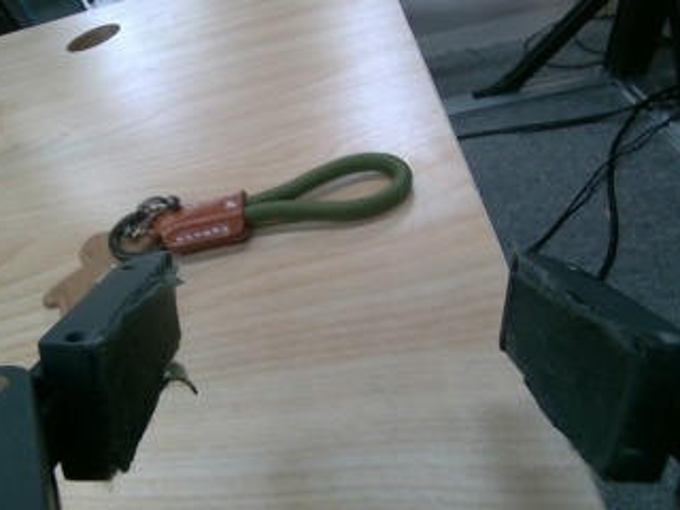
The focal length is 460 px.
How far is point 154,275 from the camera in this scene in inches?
3.32

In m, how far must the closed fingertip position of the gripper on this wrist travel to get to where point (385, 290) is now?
0.042

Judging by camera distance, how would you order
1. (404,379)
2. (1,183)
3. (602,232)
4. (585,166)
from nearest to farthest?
(404,379)
(1,183)
(602,232)
(585,166)

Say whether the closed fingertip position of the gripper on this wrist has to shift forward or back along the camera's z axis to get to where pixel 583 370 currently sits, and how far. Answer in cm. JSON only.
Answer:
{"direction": "back", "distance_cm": 3.6}

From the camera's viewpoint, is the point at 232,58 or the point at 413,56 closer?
the point at 413,56

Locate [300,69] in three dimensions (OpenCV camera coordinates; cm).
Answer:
(-2.3, -10.7, 26.5)

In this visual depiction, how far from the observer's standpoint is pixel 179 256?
0.590 ft

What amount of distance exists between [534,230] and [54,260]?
0.977 m

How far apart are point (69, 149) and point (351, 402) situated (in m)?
0.231

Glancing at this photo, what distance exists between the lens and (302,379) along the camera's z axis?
0.446ft

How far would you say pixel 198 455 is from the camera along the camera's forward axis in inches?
4.94

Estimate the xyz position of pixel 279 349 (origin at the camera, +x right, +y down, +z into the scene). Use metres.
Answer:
(-0.019, 0.030, 0.144)

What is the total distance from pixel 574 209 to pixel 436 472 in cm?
103.9

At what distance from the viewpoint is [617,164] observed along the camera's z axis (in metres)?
1.089

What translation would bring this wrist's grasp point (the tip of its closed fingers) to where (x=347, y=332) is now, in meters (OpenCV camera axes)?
(0.002, 0.018, 0.031)

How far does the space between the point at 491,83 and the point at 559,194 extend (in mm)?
520

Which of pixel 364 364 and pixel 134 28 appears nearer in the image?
pixel 364 364

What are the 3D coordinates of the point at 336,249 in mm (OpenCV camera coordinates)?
(-1, -2, 167)

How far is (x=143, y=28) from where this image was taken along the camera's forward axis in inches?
14.64

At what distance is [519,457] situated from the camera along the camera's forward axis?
0.371 ft

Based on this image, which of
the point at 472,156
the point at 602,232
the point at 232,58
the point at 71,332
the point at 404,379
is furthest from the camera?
the point at 472,156

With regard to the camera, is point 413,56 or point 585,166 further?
point 585,166

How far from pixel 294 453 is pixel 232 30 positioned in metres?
0.302

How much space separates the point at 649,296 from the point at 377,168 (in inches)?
33.99

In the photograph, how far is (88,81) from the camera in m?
0.320

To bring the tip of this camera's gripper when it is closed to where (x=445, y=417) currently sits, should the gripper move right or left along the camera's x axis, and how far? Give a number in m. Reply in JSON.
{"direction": "right", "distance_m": 0.027}

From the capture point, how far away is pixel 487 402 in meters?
0.123
